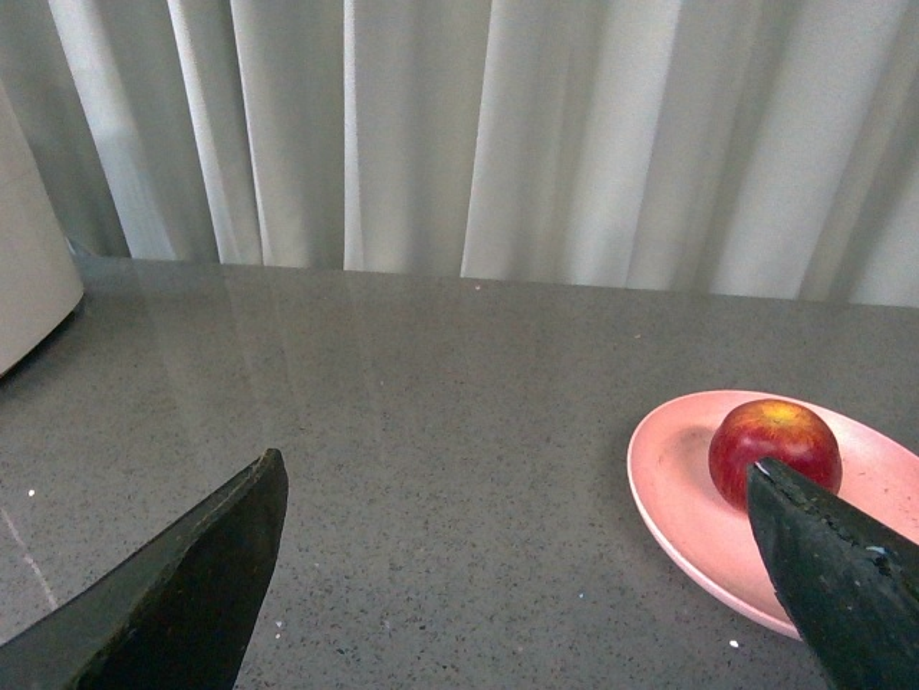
Best lateral move for the gripper to line up with the plate at 707,535: right.
Vertical direction in the photo, the plate at 707,535 to the apple: up.
Direction to move the gripper sideways, toward the apple: right.
